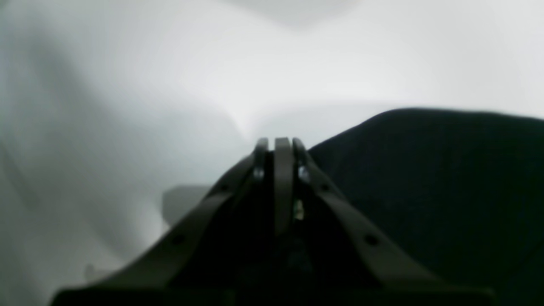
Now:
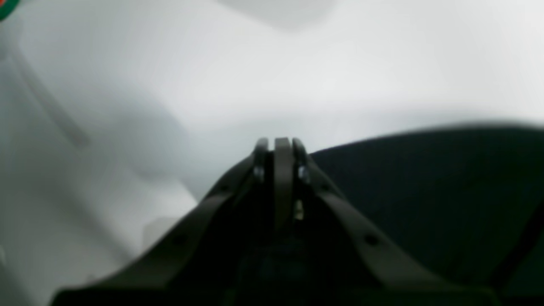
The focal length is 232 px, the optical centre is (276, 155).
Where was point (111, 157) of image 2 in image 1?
[67, 222]
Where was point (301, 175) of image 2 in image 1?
on the gripper
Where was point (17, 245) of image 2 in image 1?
out of view
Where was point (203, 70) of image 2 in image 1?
[175, 103]
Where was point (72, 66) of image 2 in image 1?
[16, 104]
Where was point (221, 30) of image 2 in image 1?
[197, 45]
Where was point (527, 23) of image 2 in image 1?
out of view
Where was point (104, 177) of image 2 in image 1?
[61, 248]
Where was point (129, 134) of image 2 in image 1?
[87, 193]
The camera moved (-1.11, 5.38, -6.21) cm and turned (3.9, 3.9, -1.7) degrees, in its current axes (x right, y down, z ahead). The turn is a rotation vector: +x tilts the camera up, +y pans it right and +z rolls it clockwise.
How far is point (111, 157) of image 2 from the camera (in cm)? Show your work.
Same point in image 1: (67, 222)
Lens distortion: small
Without the rotation = (67, 222) rotated by (-3.9, -3.9, 1.7) degrees = (29, 238)
Disparity in x = 29 - 111 = -82 px
Pixels from centre = 29 - 276 = -247 px
Depth = (focal length * move right - pixels from centre * move ahead) / disparity = (232 * (-1.11) - (-247) * (-6.21)) / (-82) = (-257.52 - 1533.87) / (-82) = -1791.39 / (-82) = 21.8 cm
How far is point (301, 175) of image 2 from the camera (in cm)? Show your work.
Same point in image 1: it moves with the camera, so can't triangulate
Estimated depth: about 9.5 cm
